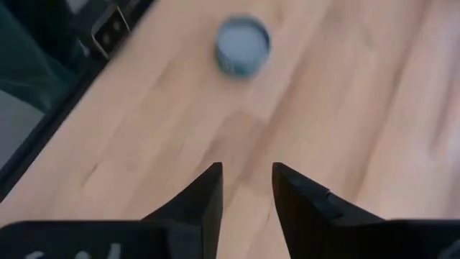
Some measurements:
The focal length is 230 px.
measured depth of the can - 0.270 m
estimated width of the can - 0.063 m
